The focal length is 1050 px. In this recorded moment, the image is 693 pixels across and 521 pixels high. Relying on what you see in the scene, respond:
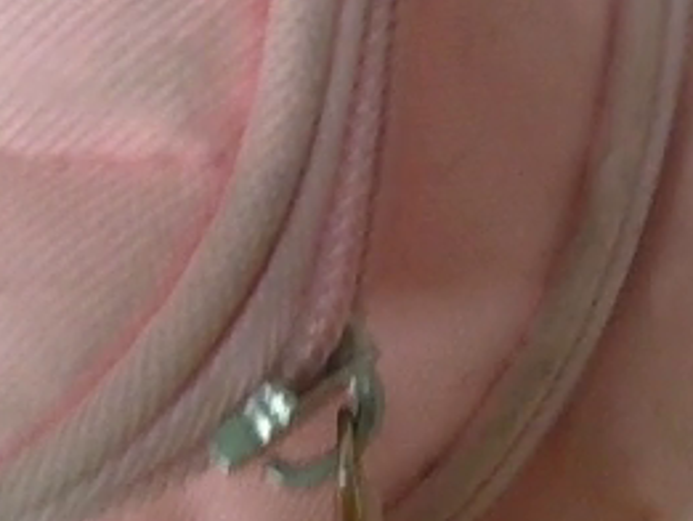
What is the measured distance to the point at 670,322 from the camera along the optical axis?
0.132 m

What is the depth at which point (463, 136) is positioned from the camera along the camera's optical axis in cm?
12.4

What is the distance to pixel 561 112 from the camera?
0.408 feet

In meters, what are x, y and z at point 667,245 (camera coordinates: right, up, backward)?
(0.040, 0.002, -0.131)

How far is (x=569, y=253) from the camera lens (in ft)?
0.410

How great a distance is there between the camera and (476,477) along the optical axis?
122 millimetres

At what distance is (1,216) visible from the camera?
0.112m

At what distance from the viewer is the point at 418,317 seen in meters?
0.122

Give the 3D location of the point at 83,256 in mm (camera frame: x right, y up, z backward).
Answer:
(-28, 0, -112)

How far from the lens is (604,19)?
123 millimetres

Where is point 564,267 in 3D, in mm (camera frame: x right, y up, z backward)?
(26, -1, -125)

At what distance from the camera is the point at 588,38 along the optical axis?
0.123m
